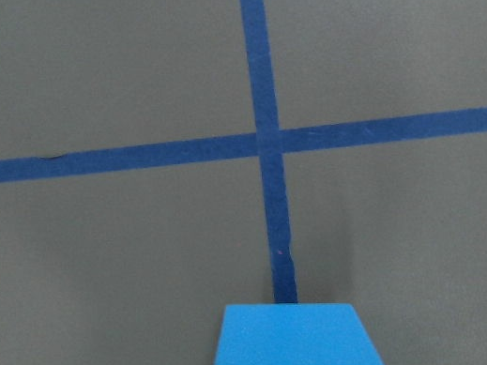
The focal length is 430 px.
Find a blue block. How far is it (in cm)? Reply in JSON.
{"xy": [280, 342], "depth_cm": 13.3}
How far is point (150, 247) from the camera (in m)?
0.190
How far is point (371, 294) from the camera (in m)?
0.183
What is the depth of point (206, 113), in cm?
18.7
